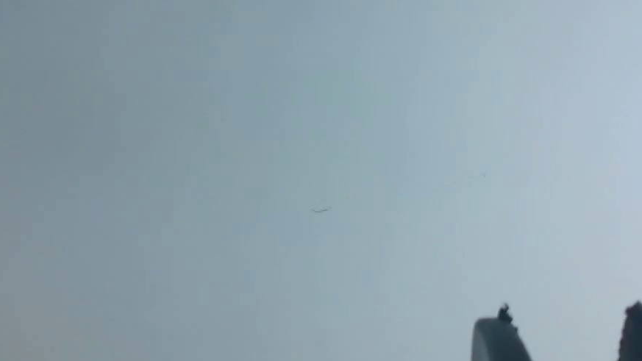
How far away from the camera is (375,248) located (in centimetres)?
62.8

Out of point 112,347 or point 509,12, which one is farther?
point 112,347

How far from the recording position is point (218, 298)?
0.645 m

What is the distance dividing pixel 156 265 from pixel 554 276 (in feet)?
1.236

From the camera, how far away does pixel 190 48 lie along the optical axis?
61.5 centimetres

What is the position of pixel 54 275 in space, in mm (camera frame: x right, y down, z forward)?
(-264, 94, 654)

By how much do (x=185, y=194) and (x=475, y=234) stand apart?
0.902 ft

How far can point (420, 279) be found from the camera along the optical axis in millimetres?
629

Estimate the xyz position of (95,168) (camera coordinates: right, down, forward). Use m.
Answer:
(-0.215, -0.011, 0.635)

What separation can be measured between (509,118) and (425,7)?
4.89 inches

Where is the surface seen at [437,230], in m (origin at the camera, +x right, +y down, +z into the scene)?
(0.109, 0.047, 0.623)

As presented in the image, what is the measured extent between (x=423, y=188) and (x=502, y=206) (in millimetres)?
74

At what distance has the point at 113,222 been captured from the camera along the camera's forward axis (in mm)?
642

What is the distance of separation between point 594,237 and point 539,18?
0.668ft

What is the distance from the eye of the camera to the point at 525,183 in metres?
0.613

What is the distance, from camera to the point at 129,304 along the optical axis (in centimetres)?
65.2

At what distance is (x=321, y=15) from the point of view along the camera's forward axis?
60.5 cm

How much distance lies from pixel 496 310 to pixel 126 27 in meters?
0.433

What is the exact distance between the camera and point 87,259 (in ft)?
2.130
